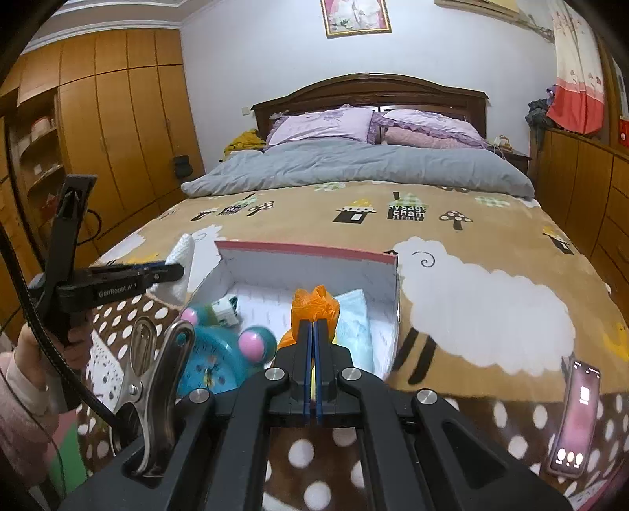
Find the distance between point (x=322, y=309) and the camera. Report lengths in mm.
126 mm.
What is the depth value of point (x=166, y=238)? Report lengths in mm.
724 mm.
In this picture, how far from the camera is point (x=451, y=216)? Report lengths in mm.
551 mm.
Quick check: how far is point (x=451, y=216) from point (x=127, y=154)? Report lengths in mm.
2547 mm.
